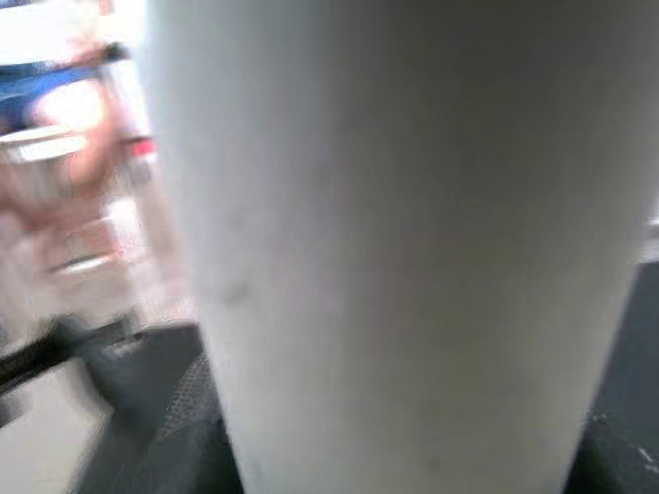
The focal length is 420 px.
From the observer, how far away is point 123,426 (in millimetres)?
222

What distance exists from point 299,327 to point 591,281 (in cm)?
3.4

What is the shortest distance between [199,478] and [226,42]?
0.058 m

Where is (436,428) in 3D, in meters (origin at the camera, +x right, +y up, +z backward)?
(0.013, -0.023, -0.052)

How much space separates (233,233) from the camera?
48mm

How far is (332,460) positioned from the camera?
5.7 centimetres

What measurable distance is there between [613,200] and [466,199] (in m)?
0.017

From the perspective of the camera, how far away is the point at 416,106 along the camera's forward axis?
0.038 m

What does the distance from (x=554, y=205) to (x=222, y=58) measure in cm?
3.5

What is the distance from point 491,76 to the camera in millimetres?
36

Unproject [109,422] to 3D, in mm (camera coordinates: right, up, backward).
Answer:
(-121, -98, -226)

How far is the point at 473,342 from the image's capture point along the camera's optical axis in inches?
1.82

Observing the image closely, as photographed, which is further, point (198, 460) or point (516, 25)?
point (198, 460)

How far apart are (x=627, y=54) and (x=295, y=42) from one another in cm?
3.0

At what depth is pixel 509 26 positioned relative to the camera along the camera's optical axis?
3.5cm

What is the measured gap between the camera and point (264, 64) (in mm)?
38

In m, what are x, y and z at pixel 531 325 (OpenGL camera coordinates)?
(0.022, -0.009, -0.047)

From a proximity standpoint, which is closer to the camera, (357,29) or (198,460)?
(357,29)

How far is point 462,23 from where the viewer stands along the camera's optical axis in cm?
3.5

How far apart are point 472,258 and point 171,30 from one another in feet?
0.123
